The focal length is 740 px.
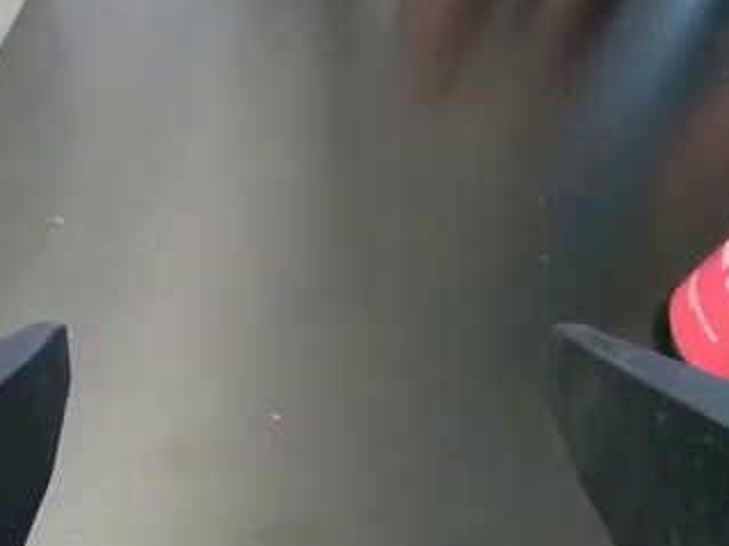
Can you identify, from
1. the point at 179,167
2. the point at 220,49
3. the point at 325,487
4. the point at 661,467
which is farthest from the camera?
the point at 220,49

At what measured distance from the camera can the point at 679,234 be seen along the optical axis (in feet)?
1.150

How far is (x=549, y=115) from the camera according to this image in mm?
377

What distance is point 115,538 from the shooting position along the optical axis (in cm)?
22.4

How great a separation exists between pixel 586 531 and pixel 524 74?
8.92 inches

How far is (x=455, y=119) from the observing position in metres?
0.361

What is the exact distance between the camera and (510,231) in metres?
0.330

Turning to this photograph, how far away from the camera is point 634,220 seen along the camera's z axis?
349mm

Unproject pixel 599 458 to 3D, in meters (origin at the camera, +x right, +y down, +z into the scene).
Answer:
(0.029, 0.023, 0.100)

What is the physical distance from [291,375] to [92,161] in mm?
126

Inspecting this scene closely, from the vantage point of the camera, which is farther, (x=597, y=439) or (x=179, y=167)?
(x=179, y=167)

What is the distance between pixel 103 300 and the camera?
267 mm

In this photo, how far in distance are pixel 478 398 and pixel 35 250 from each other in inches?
6.94

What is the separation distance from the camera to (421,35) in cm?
39.2

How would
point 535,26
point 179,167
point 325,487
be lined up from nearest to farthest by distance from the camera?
point 325,487
point 179,167
point 535,26

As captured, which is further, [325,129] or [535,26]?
[535,26]

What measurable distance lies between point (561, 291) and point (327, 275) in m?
0.096

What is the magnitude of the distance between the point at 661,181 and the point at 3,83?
12.15 inches

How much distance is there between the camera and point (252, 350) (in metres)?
0.270

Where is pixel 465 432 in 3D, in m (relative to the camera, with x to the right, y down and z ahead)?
(0.034, 0.056, 0.273)

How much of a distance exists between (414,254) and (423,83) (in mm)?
106

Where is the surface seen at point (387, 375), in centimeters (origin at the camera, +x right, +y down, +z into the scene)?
(0.7, 3.7, 27.7)

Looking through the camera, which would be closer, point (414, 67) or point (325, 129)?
point (325, 129)
